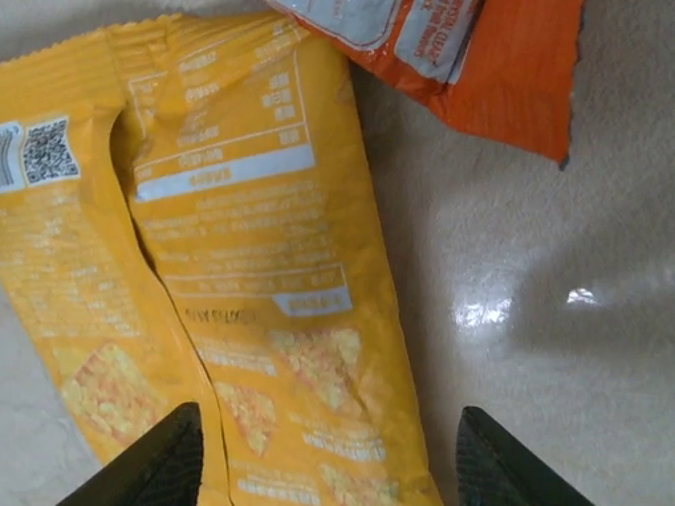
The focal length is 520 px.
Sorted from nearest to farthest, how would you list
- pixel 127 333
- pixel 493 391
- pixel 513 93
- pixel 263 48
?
pixel 513 93 < pixel 263 48 < pixel 493 391 < pixel 127 333

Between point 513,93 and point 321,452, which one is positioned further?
point 321,452

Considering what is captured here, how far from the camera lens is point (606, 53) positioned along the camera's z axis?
0.08 meters

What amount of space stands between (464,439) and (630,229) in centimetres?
4.5

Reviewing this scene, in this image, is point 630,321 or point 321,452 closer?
point 630,321

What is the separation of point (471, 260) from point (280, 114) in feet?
0.15

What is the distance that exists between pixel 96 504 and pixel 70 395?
118 millimetres

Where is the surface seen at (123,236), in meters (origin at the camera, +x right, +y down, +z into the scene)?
(-0.051, -0.004, 0.123)

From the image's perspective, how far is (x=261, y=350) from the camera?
0.11m

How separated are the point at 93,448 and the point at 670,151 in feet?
0.60

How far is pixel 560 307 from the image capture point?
0.10 m

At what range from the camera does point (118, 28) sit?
0.355ft

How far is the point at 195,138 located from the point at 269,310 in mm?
37

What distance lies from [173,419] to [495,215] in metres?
0.07

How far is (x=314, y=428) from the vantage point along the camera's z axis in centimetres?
11.3

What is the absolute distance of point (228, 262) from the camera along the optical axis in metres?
0.11

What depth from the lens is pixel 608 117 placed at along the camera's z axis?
0.08 meters

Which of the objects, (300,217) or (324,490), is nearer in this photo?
(300,217)

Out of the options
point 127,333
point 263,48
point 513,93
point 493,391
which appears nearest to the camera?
point 513,93

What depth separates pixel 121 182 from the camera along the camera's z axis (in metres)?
0.12

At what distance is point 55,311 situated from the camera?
0.496 feet

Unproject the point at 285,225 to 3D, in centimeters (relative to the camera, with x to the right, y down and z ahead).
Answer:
(-1.0, -0.5, 9.7)

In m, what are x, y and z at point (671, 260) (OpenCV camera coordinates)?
(0.055, 0.001, 0.087)
